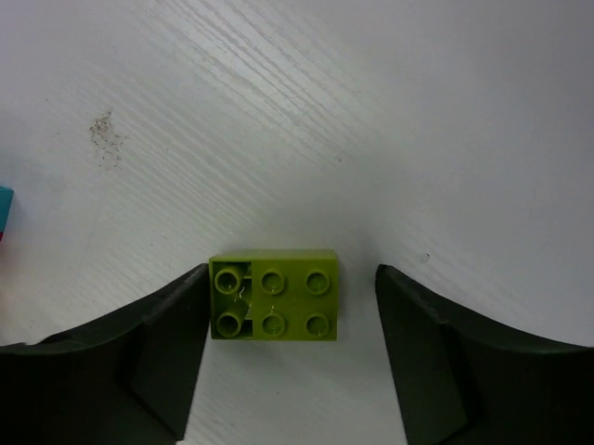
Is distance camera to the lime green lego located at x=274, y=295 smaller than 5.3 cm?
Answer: No.
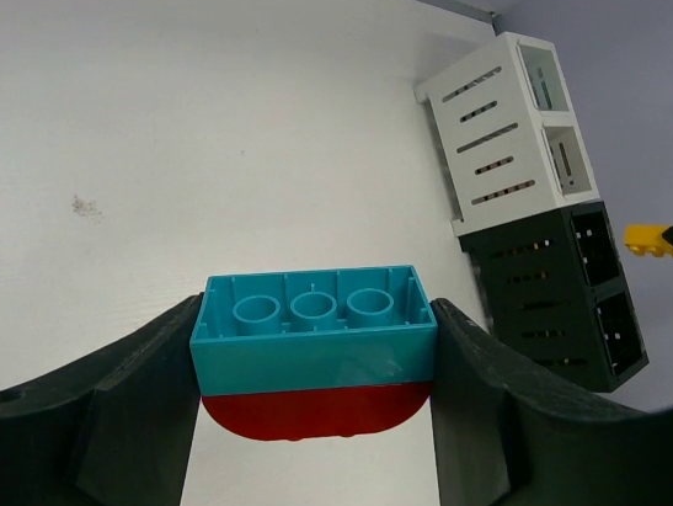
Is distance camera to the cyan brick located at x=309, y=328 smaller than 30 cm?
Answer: Yes.
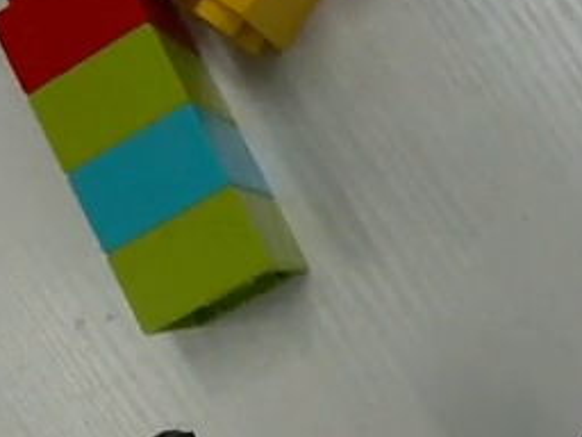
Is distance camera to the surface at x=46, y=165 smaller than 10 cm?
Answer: No.
